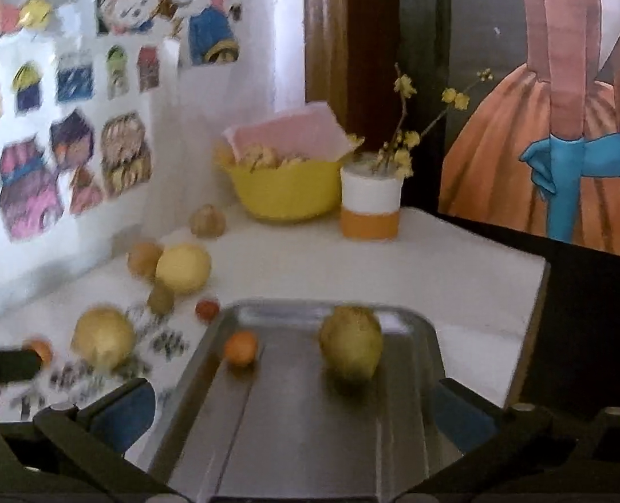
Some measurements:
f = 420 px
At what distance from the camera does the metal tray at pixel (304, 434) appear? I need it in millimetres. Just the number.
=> 282
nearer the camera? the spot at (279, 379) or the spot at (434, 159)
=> spot at (279, 379)
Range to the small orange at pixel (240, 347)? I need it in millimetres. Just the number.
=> 343
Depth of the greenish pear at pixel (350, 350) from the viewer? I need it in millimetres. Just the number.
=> 314
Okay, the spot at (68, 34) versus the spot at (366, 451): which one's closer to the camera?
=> spot at (366, 451)
